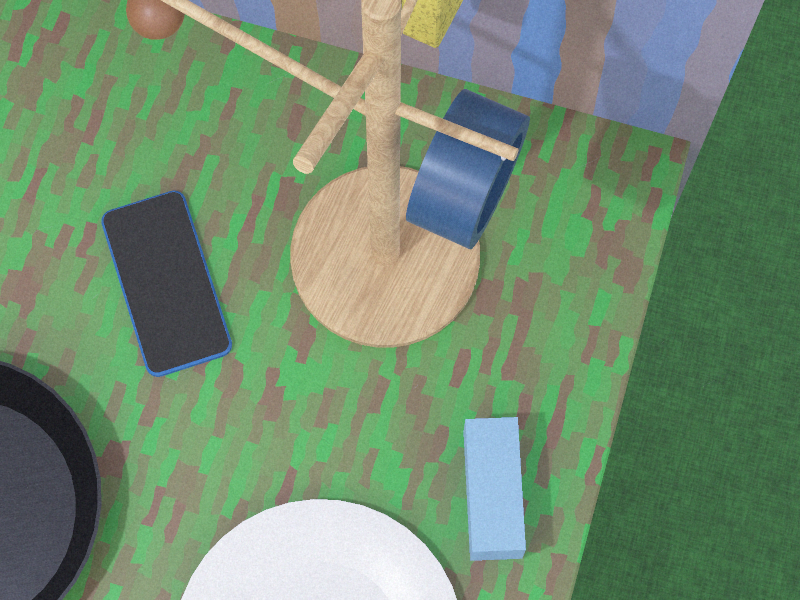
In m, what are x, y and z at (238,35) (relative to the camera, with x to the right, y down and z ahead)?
(-0.108, -0.176, 1.212)

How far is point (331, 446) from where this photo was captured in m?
1.47

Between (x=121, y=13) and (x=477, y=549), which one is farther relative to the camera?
(x=121, y=13)

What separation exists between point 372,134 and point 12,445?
1.439ft

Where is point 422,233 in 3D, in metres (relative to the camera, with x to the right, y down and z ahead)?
(0.019, -0.055, 1.512)

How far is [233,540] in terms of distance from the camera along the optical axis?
1.44m

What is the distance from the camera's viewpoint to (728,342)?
2407 millimetres

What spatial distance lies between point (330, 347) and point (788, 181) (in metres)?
1.16

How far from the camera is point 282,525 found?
1.44 meters

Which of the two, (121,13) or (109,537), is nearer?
(109,537)

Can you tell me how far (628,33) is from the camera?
139.9 cm

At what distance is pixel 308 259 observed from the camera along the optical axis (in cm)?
150.5

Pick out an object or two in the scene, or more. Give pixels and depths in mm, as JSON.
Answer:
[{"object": "block", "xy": [494, 489], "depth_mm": 1419}]

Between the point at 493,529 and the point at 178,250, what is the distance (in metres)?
0.35

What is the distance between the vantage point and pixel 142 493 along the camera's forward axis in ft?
4.79

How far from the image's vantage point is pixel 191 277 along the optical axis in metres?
1.51

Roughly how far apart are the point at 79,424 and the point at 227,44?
0.37 m
